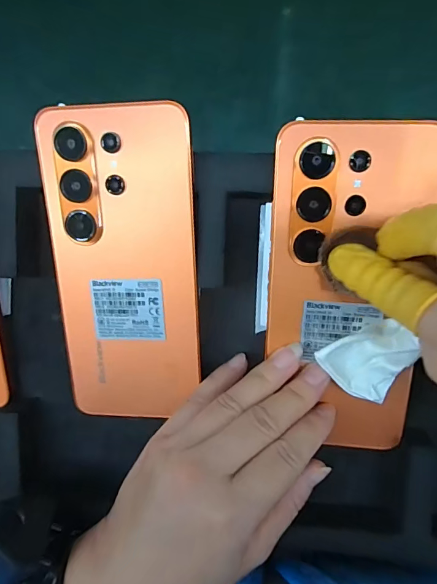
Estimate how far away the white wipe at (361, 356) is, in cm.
20.3
